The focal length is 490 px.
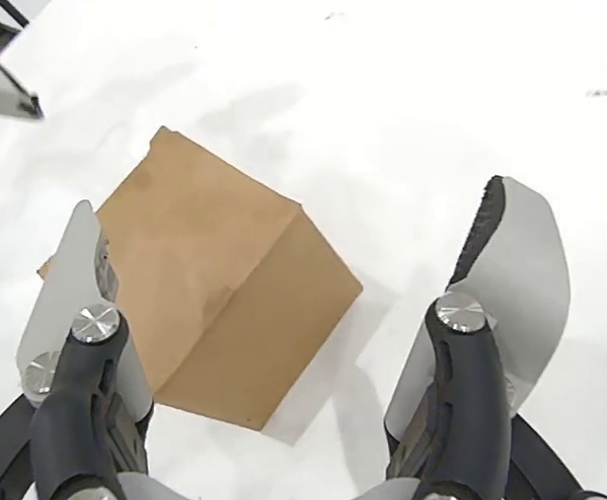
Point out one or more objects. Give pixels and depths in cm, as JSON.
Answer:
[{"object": "carton", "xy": [217, 269], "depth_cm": 17.4}]

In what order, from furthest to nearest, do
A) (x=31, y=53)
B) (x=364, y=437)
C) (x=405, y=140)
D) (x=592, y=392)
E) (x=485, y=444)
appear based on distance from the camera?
(x=31, y=53) > (x=405, y=140) > (x=364, y=437) > (x=592, y=392) > (x=485, y=444)

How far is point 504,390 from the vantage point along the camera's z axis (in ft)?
0.243

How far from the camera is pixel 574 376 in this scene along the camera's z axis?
187 mm

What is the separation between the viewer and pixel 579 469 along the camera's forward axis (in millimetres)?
175

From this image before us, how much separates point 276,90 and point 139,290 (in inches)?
7.12

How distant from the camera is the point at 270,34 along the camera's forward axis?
34.4cm

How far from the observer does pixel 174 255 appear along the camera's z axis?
0.183 m

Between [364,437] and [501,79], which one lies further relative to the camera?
[501,79]

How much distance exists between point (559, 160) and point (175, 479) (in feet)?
0.741

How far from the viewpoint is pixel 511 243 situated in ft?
0.279

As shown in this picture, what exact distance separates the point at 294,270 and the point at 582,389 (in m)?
0.114

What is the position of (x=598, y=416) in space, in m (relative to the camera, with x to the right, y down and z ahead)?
(0.102, 0.060, 0.179)

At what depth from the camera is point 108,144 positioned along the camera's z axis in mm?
358

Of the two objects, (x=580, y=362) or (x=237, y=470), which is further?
(x=237, y=470)

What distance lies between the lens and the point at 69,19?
0.479m

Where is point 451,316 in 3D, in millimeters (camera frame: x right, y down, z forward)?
(22, 12, 81)

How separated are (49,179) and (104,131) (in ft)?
0.185
